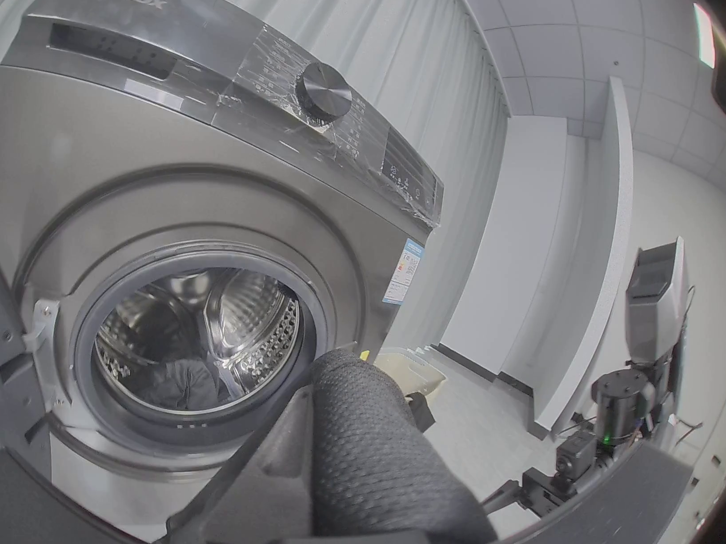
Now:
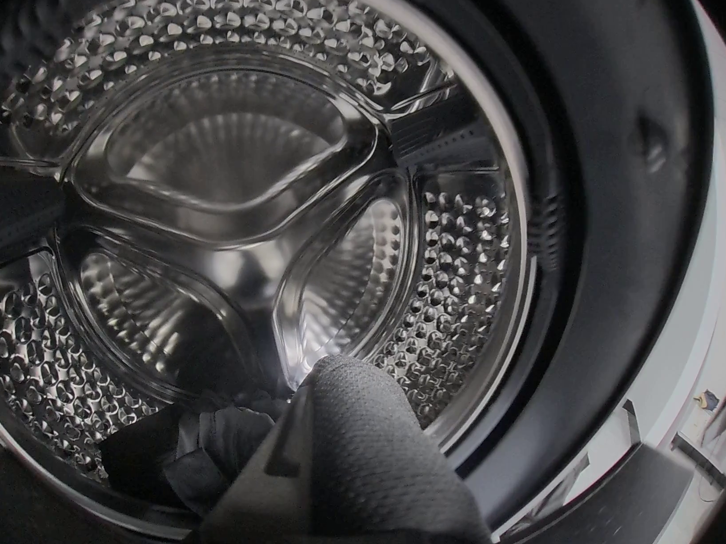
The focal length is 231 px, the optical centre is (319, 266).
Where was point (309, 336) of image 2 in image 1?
[225, 323]
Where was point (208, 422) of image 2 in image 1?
[171, 367]
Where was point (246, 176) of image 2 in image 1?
hidden
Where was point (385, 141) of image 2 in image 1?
hidden
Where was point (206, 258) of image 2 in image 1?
[168, 280]
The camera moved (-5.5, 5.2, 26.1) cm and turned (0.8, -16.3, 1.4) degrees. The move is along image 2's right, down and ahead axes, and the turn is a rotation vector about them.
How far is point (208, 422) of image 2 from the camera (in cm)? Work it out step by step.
Match in image 1: (171, 367)
Lens distortion: too large to triangulate
Depth by eye ≈ 20.1 cm
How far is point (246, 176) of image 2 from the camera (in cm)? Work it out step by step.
Match in image 1: hidden, so can't triangulate
Depth by eye ≈ 23.8 cm
